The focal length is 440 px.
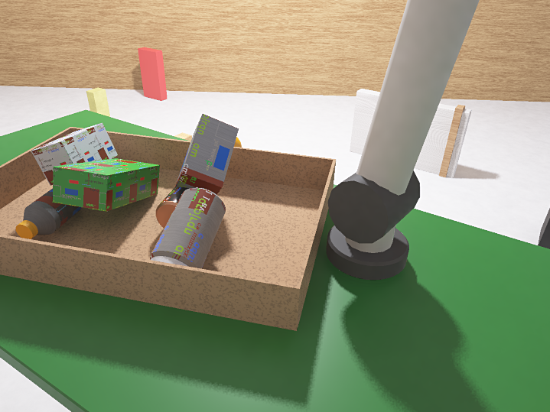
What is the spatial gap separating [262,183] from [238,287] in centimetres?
39.7

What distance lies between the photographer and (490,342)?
1.899ft

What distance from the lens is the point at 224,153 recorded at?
31.03 inches

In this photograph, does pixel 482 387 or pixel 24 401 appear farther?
pixel 24 401

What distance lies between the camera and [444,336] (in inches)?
23.09

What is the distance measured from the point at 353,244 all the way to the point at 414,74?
0.916 feet

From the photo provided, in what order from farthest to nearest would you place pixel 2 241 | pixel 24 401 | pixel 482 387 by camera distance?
pixel 24 401
pixel 2 241
pixel 482 387

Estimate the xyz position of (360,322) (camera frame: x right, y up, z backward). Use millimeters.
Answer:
(119, -161, -606)

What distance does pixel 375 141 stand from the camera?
1.963 feet

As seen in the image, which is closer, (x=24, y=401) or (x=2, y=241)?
(x=2, y=241)

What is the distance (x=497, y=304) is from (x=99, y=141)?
75.0 cm

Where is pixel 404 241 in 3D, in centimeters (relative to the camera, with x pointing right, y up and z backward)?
(21.1, -5.8, -71.5)

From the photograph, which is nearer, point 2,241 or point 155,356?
point 155,356

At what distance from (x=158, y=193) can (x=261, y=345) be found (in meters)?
0.443

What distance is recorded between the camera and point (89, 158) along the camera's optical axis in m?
0.819

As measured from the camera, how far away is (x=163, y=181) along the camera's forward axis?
3.077 feet

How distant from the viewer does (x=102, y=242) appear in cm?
74.7

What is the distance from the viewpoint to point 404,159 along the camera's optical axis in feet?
1.947

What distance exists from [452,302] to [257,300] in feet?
0.963

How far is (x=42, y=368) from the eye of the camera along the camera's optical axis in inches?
20.92

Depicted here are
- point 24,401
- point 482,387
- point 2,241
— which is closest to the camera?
point 482,387

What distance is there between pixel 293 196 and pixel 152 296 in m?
0.377

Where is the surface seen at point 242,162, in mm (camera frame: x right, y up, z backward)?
(-68, 92, -933)
